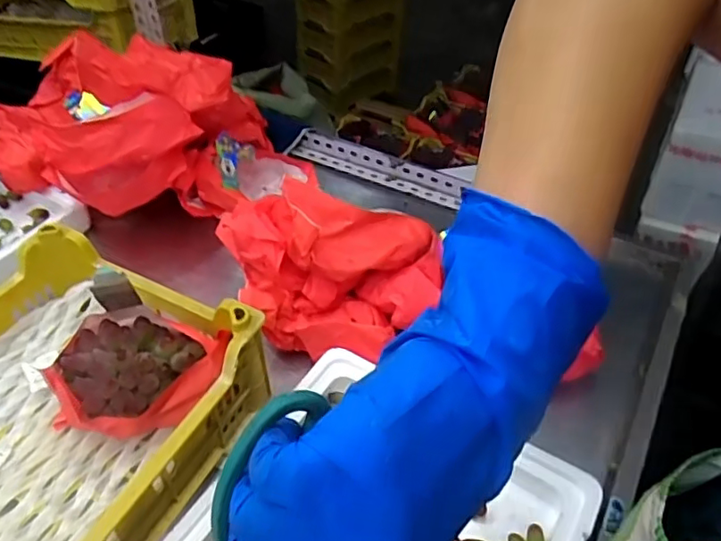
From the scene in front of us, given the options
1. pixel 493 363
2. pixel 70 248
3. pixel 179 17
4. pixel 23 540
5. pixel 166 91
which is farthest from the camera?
pixel 179 17

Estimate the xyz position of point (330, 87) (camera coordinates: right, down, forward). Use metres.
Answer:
(-0.087, -0.526, 1.633)

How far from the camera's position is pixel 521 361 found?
0.179m

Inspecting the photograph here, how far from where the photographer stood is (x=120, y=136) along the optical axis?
668 millimetres

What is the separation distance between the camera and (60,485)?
0.514 m

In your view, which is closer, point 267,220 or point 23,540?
point 23,540

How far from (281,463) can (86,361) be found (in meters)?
0.421

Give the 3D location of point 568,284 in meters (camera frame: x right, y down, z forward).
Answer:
(0.065, 0.004, 0.180)

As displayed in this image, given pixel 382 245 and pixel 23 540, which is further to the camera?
pixel 382 245

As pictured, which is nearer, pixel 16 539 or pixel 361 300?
pixel 16 539

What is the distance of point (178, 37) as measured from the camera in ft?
3.394

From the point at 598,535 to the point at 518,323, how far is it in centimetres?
42.4

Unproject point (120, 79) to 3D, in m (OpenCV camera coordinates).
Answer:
(-0.305, -0.243, 0.705)

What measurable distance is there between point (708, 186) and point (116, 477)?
1069mm

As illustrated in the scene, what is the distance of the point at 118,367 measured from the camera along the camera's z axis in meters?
0.504

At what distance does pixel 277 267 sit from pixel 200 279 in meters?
0.187

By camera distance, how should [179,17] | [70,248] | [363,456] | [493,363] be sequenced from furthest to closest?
[179,17]
[70,248]
[493,363]
[363,456]

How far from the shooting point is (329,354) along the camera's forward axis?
62.1 centimetres

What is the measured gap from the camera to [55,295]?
64.1cm

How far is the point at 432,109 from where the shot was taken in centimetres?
149.3

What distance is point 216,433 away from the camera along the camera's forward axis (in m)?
0.556

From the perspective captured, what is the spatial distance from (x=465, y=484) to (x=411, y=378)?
0.038 m

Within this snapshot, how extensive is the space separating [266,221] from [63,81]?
448 mm
